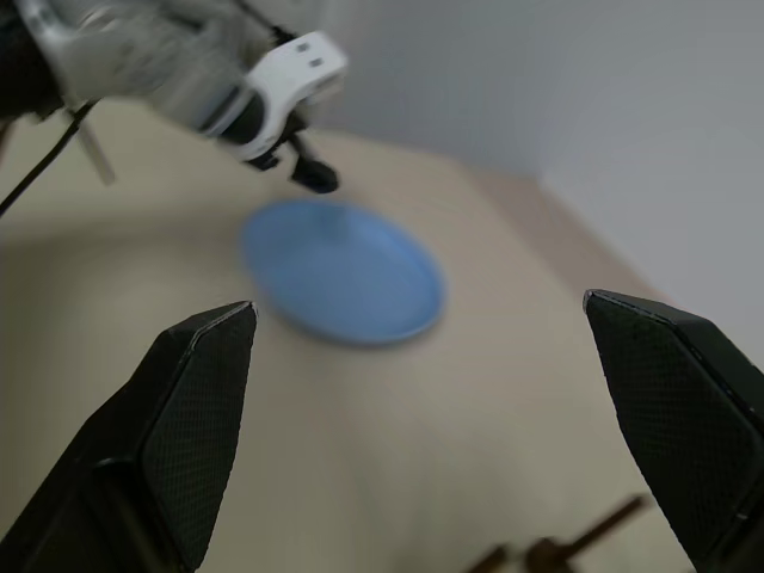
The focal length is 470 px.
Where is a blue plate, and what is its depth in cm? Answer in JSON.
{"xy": [386, 277], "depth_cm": 45.6}
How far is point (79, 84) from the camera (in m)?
0.256
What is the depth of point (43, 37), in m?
0.235
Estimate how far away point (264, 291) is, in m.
0.385
